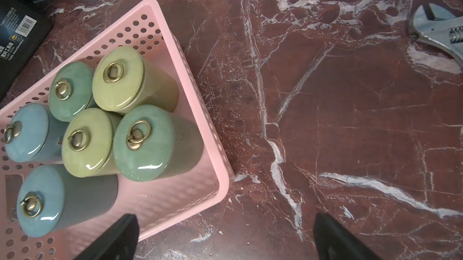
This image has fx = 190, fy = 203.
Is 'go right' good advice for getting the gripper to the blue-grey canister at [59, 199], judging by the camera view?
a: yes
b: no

b

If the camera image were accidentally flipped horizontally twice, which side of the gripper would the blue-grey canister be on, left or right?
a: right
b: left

b

